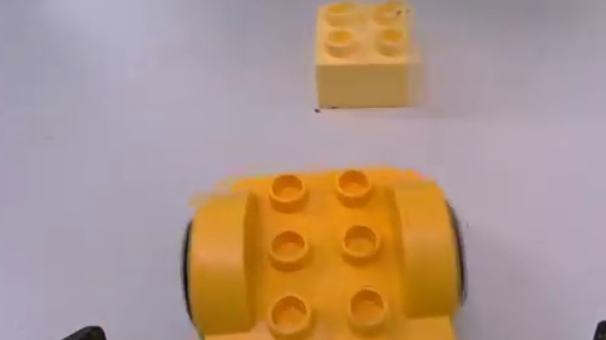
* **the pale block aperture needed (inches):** 1.3
